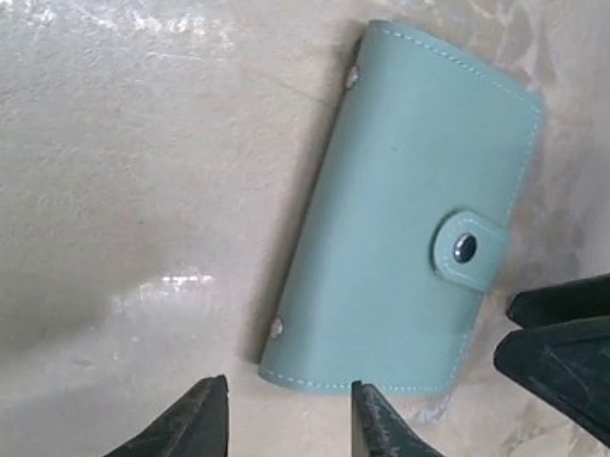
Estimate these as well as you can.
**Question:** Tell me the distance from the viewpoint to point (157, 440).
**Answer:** Approximately 4.0 inches.

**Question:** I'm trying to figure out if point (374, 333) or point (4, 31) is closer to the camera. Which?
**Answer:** It looks like point (4, 31) is nearer.

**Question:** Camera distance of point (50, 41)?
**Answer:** Estimated at 5.6 inches.

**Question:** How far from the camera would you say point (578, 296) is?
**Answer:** The depth is 9.8 inches.

